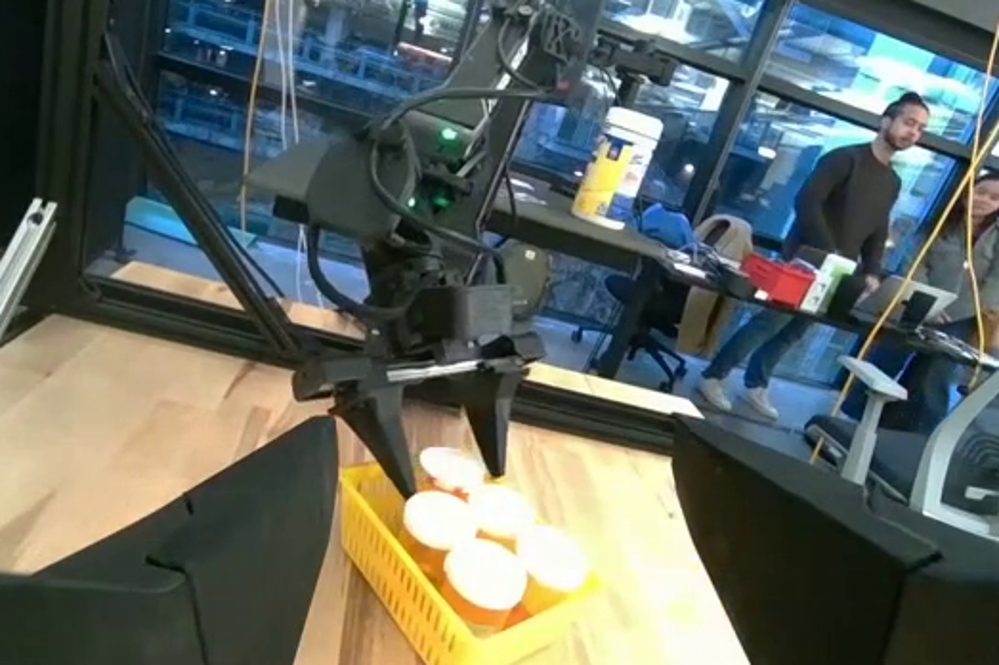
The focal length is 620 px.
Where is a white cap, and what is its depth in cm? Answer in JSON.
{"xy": [486, 572], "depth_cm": 33.2}
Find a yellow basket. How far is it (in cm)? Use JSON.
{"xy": [430, 629], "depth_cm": 33.0}
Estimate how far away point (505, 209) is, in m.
1.139
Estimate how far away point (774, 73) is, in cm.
329.0
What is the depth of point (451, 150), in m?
0.422
